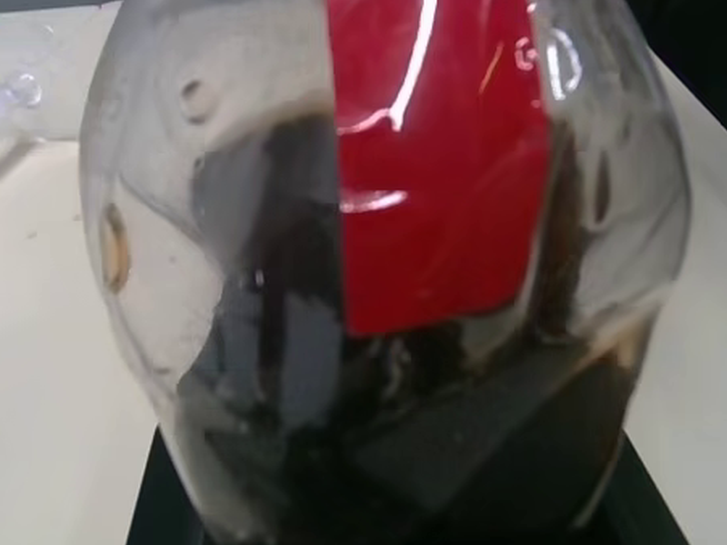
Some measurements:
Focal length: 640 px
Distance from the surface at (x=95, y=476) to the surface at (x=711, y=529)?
About 0.157m.
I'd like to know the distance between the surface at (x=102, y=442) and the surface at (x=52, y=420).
About 0.020m.
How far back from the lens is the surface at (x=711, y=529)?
About 0.162m.
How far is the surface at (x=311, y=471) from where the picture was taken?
About 0.073m.
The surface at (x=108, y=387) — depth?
About 0.197m.
